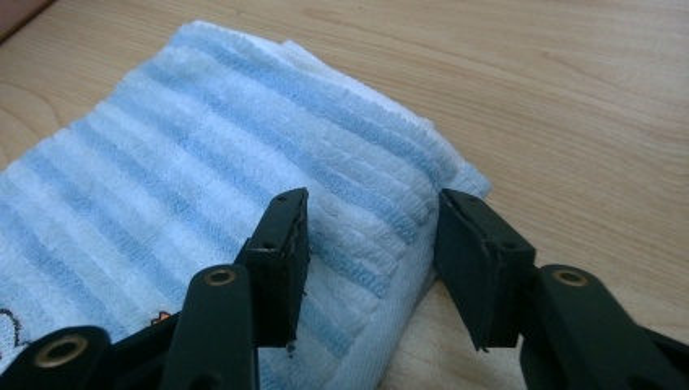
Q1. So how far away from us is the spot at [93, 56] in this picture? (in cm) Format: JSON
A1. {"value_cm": 18.2}

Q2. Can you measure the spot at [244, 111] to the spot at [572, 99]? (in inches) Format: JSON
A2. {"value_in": 5.0}

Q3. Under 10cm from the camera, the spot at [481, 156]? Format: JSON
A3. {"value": false}

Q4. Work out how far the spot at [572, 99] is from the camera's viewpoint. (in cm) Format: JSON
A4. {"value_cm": 13.9}

